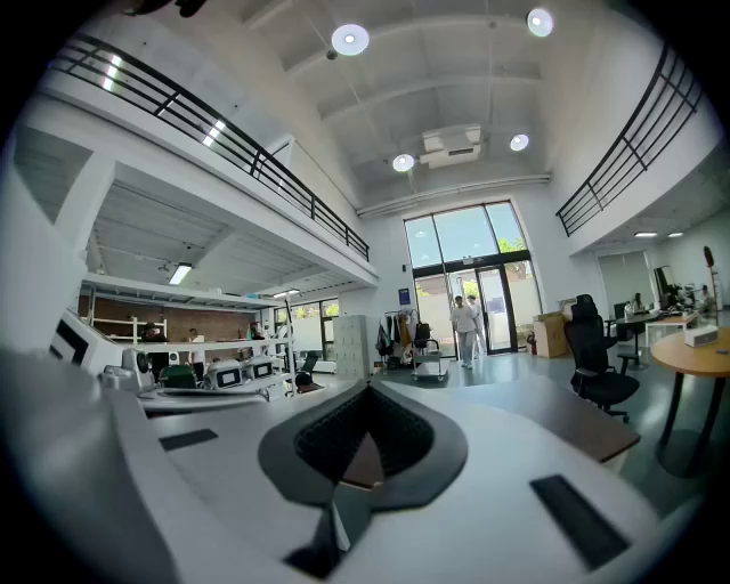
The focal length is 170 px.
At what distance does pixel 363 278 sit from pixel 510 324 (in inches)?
163.00

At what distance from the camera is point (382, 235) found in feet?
17.020

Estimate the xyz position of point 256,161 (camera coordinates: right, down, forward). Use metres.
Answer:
(-1.472, -1.737, 1.663)

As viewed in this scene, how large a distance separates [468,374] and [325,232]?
3817mm

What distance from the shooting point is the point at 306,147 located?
9.643 feet

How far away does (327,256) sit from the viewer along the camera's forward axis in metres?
2.780

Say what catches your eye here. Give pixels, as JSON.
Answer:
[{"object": "table", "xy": [582, 424]}]

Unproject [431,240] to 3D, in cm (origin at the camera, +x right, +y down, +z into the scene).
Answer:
(189.7, -166.2, 492.4)

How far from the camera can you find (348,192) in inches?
174.98

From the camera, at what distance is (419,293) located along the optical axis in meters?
4.849

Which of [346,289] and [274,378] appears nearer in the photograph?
[274,378]

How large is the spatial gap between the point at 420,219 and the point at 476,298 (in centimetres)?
295.0

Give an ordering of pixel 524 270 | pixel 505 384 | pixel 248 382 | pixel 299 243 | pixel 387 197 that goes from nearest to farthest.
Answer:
1. pixel 505 384
2. pixel 248 382
3. pixel 299 243
4. pixel 524 270
5. pixel 387 197

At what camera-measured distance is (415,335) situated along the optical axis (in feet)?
13.757

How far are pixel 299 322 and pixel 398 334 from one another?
3724 mm

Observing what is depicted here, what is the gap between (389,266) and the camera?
4.965 m

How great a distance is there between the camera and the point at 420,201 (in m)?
4.840

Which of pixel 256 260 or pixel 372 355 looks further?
pixel 372 355
